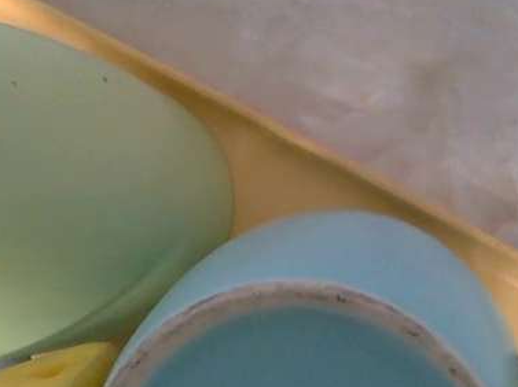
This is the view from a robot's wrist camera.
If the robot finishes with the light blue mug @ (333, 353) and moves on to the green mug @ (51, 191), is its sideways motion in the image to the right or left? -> Left
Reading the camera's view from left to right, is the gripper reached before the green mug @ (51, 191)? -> No
